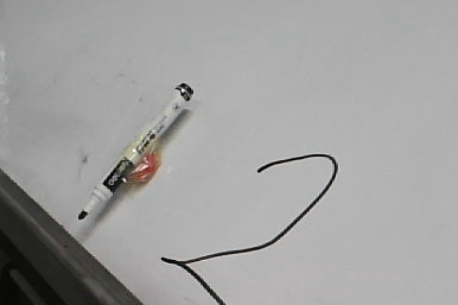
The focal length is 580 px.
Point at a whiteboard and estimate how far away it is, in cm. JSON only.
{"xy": [402, 53], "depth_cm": 41.0}
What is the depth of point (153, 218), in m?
0.43
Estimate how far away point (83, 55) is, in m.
0.61
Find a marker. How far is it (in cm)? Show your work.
Location: (137, 148)
Edge pixels: (81, 219), (189, 86)
Size in the image = sqrt((189 - 81)**2 + (219 - 86)**2) = 171 px
Physical size ~ 13.5 cm
Distance = focal length * physical size / size in the image = 580 * 13.5 / 171 = 45.8 cm
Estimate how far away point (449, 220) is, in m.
0.32
